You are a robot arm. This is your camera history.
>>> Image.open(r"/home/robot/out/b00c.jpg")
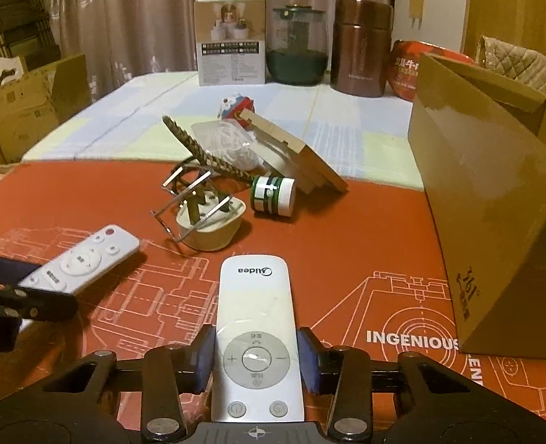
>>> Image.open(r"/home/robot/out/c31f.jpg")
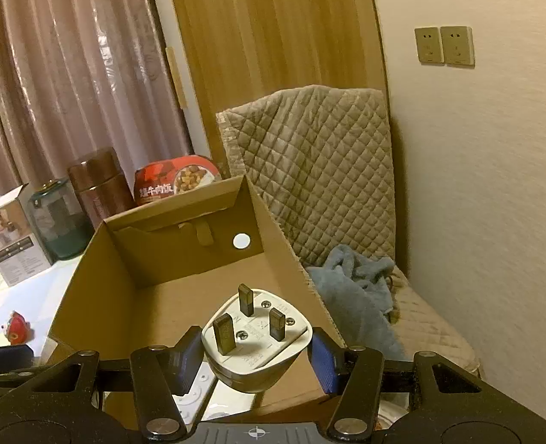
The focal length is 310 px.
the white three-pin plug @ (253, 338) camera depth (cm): 12
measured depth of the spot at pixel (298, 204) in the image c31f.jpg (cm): 76
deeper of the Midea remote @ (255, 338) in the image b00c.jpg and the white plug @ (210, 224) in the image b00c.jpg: white plug
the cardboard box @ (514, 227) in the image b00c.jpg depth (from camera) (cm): 13
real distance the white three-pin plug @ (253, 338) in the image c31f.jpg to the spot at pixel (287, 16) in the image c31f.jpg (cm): 75
